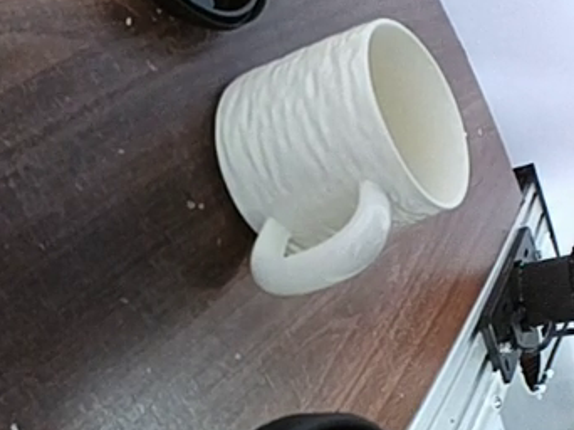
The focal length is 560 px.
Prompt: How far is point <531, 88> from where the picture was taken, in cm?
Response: It's 64.5 cm away.

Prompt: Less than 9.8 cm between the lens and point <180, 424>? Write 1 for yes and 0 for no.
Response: 0

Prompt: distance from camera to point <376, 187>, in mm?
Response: Depth: 220 mm.

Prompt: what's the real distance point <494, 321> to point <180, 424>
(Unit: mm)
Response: That's roughly 327 mm.

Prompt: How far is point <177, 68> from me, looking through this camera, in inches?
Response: It's 10.2 in away.

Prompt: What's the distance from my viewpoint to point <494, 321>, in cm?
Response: Maybe 45.1 cm.

